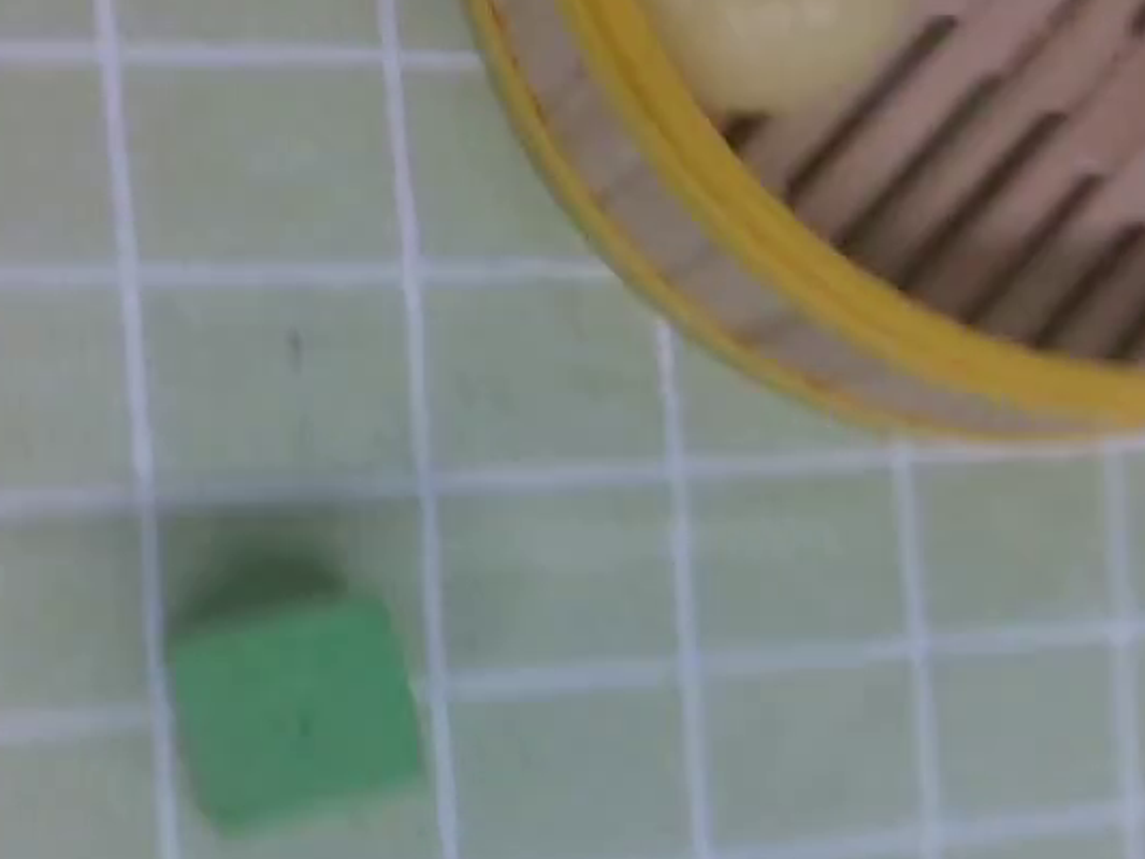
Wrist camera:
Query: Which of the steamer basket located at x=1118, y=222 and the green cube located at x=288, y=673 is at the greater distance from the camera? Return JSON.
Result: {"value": "steamer basket"}
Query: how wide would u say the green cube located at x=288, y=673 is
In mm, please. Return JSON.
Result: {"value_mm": 37}
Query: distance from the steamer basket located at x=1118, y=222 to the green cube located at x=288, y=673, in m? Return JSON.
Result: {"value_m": 0.172}
